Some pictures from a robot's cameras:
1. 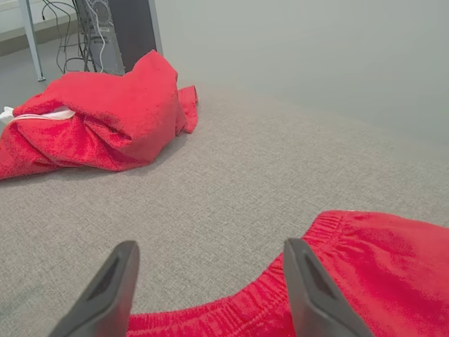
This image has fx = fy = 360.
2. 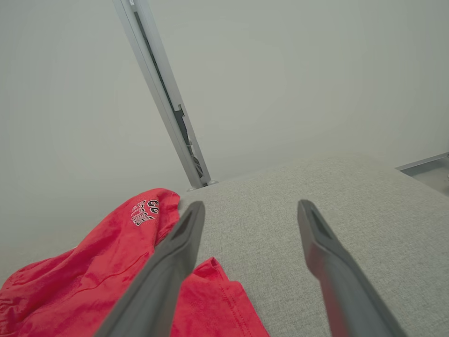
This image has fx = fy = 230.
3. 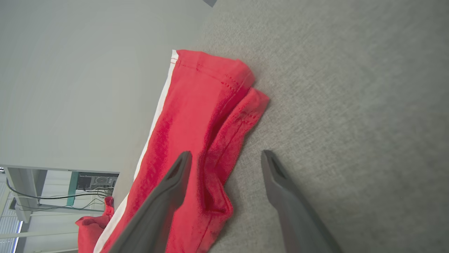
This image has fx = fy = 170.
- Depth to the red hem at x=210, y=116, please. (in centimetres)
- around 12.0 centimetres
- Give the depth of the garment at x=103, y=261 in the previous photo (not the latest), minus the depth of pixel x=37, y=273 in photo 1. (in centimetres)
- 6.3 centimetres
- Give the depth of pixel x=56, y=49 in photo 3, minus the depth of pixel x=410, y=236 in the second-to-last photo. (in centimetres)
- 21.4 centimetres
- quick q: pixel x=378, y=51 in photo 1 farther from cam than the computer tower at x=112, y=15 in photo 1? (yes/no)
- no
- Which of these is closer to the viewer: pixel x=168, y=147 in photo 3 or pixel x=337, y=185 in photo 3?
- pixel x=337, y=185 in photo 3
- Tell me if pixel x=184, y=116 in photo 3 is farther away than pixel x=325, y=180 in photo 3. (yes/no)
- yes
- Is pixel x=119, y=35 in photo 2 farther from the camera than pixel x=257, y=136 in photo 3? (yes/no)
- yes
